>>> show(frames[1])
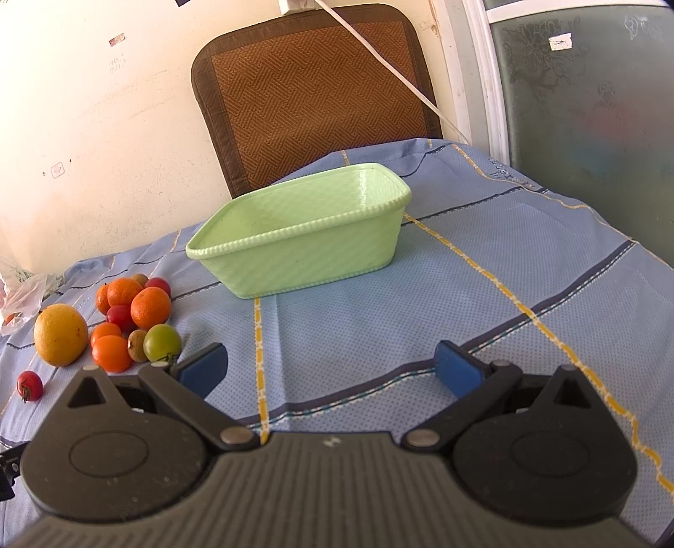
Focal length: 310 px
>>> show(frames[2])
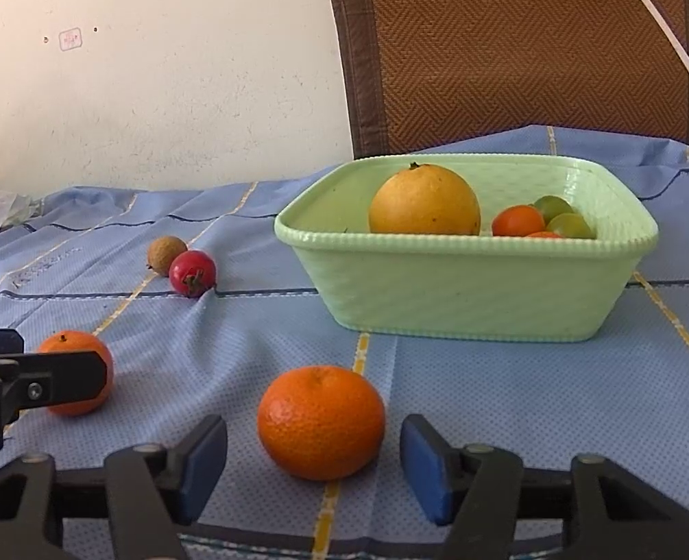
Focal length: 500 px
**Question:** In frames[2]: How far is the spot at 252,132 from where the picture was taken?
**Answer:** 52.6cm.

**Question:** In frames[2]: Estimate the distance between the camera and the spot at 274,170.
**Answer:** 54.2cm.

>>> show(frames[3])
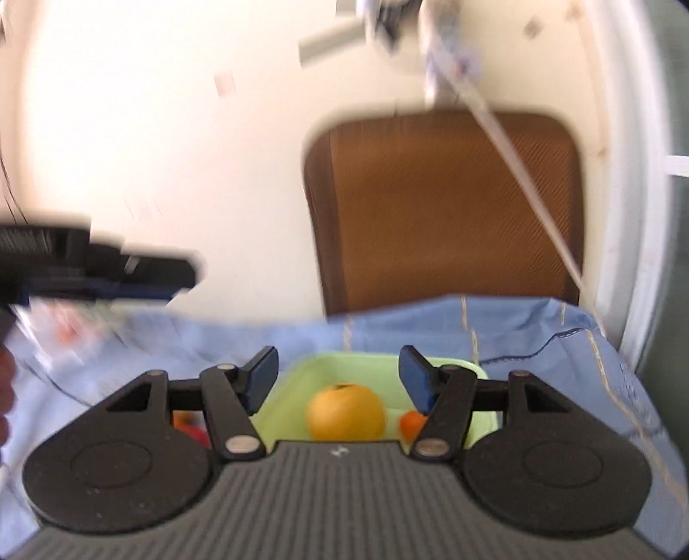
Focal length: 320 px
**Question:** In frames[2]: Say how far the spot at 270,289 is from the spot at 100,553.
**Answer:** 18.9cm.

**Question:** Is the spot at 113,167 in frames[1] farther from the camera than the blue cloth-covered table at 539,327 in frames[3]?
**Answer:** Yes.

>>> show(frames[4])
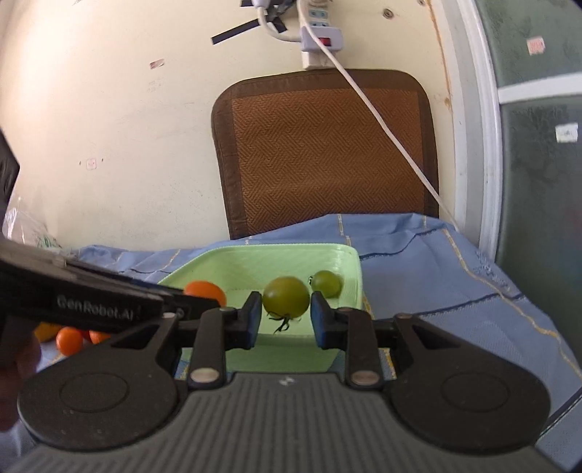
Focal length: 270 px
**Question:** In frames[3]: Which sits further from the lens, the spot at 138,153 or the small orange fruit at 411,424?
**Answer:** The spot at 138,153.

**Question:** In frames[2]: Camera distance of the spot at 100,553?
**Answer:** 11.7cm.

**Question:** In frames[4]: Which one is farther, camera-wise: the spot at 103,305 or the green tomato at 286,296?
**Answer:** The green tomato at 286,296.

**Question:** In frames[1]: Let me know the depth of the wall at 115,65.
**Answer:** 35.4cm.

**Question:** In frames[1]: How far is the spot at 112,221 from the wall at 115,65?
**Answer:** 28.7cm.

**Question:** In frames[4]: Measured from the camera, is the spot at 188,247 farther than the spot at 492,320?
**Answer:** Yes.

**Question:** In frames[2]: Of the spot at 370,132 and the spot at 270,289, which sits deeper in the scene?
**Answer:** The spot at 370,132.

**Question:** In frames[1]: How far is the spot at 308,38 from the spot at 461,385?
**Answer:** 49.9cm.

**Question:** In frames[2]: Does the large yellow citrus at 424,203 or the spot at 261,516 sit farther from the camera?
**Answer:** The large yellow citrus at 424,203.

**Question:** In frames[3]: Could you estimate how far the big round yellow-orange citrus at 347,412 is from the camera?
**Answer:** 22.2cm.

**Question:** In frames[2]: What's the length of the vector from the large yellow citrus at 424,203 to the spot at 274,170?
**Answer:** 31.3cm.

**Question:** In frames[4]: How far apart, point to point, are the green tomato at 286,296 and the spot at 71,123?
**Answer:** 66.5cm.

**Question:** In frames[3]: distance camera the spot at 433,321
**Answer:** 41.2cm.

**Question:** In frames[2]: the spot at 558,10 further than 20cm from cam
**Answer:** Yes.

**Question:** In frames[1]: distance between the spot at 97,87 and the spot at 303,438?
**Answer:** 60.9cm.

